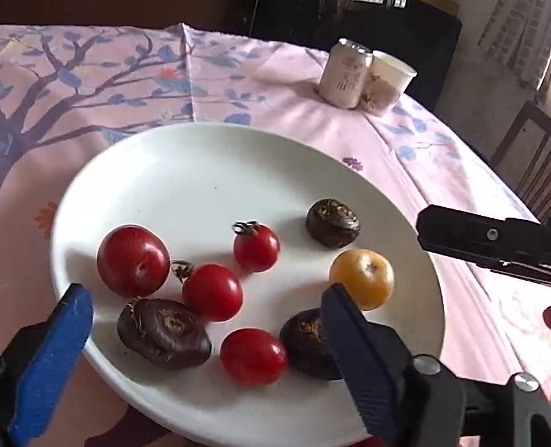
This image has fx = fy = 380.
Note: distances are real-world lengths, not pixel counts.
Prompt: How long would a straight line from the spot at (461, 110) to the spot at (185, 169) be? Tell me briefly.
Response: Best guess: 160.0 cm.

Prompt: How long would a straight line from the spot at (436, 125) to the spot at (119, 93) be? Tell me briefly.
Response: Best guess: 48.9 cm.

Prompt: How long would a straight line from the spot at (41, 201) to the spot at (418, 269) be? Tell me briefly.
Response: Best guess: 27.7 cm.

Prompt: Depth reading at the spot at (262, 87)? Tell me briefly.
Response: Looks like 48.3 cm.

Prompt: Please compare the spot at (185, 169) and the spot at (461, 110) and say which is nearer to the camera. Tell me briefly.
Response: Closer: the spot at (185, 169)

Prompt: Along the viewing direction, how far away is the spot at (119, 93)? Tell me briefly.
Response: Roughly 37.0 cm from the viewpoint.

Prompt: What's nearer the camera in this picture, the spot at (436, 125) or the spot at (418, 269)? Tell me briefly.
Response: Should be the spot at (418, 269).

